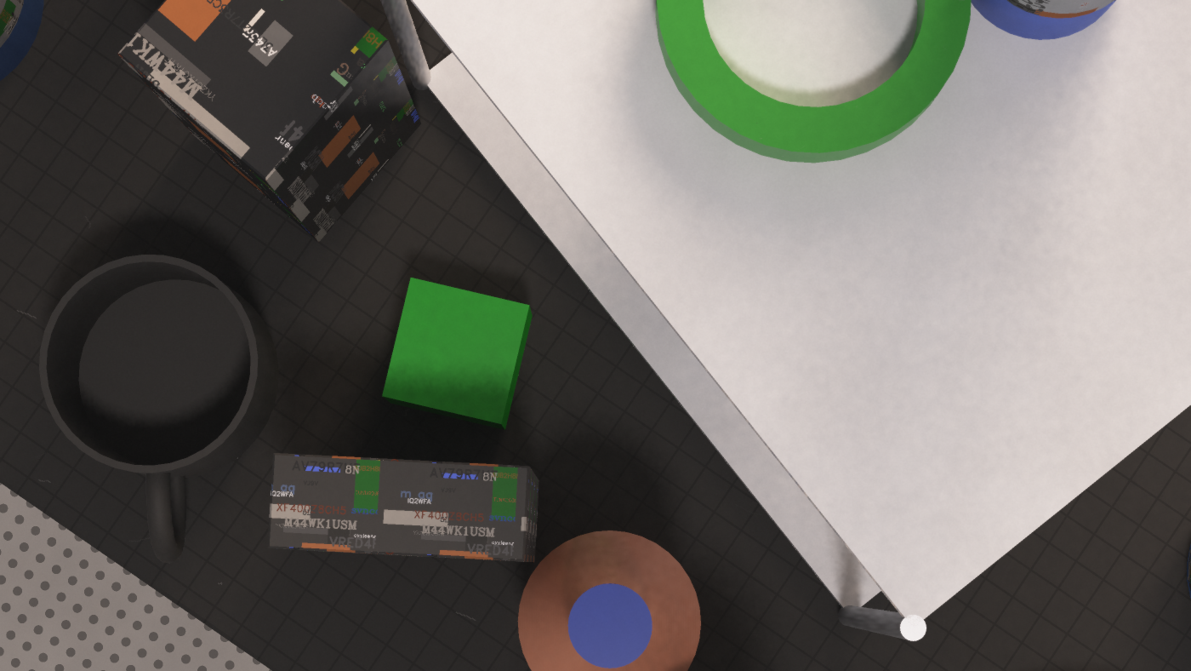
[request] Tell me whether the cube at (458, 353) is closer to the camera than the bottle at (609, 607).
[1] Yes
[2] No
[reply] [2] No
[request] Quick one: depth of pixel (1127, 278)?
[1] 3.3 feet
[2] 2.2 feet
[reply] [1] 3.3 feet
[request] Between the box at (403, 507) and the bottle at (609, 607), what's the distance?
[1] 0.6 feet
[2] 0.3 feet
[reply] [2] 0.3 feet
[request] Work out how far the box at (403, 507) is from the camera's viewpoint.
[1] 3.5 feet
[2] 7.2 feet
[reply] [1] 3.5 feet
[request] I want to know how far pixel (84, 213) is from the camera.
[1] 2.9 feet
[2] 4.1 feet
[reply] [2] 4.1 feet
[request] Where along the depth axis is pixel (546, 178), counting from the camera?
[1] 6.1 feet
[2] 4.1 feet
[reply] [2] 4.1 feet
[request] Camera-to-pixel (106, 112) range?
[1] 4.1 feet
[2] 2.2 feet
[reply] [1] 4.1 feet
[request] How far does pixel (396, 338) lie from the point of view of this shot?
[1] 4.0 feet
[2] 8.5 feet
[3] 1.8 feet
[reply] [1] 4.0 feet
